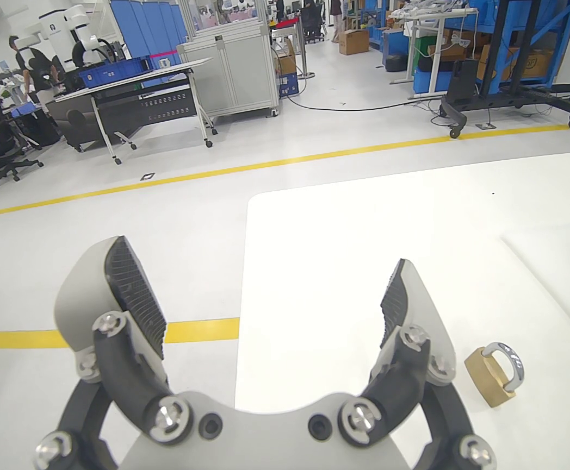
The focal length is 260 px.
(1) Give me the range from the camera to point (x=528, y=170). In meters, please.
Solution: ~0.46 m
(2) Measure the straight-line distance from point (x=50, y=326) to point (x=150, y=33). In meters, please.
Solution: ~7.11 m
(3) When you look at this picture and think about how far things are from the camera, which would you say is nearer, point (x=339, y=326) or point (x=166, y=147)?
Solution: point (x=339, y=326)
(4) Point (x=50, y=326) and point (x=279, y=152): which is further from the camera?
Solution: point (x=279, y=152)
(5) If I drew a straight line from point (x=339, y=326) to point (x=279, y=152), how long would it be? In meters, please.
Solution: ~2.30 m
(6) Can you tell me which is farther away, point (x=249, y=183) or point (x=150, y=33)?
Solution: point (x=150, y=33)
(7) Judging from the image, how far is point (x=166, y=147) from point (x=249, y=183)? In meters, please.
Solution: ~1.53 m
